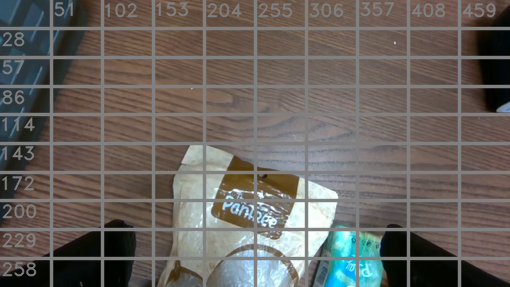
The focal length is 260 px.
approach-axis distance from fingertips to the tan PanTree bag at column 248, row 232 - 3.9 in
